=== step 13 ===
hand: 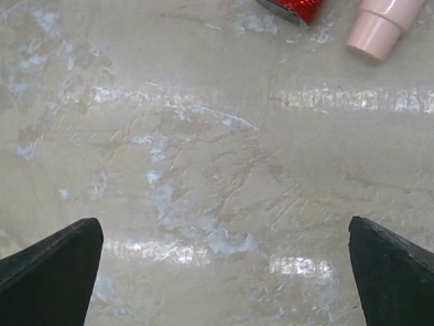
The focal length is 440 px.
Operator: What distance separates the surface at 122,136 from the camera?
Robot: approx. 0.317 m
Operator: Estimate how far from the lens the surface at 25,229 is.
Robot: approx. 0.346 m
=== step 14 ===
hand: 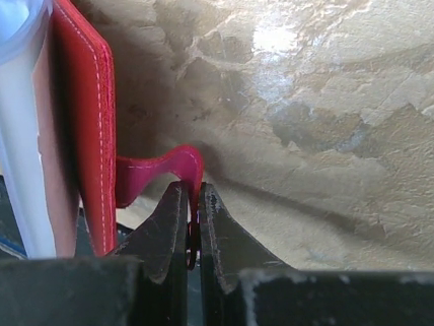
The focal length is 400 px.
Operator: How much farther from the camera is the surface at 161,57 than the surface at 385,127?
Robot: approx. 0.026 m
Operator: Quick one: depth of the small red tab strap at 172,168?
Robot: approx. 0.156 m
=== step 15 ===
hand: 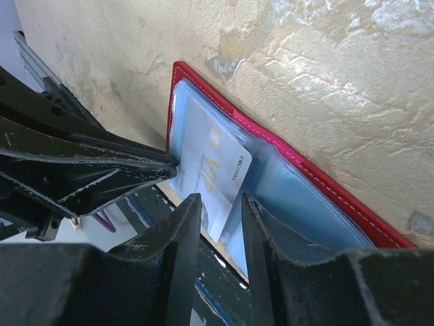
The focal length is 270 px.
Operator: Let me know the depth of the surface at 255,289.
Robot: approx. 0.083 m
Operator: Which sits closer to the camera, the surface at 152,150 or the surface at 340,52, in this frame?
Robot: the surface at 340,52
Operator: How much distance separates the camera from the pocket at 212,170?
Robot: approx. 0.159 m
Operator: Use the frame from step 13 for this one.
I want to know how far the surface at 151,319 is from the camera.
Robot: approx. 0.318 m
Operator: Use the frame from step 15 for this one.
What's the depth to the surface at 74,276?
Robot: approx. 0.031 m
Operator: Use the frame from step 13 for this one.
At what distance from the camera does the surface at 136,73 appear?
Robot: approx. 0.311 m
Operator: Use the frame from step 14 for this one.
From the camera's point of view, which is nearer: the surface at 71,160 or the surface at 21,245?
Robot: the surface at 71,160
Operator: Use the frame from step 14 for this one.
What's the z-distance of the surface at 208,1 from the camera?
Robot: approx. 0.124 m
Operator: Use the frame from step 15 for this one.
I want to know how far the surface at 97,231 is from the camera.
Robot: approx. 0.592 m
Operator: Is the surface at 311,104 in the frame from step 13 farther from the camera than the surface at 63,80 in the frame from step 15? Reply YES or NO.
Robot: NO
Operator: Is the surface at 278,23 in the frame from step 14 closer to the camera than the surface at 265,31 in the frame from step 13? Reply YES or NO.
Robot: YES
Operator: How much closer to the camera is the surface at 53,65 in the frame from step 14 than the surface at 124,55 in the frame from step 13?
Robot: 0.187 m
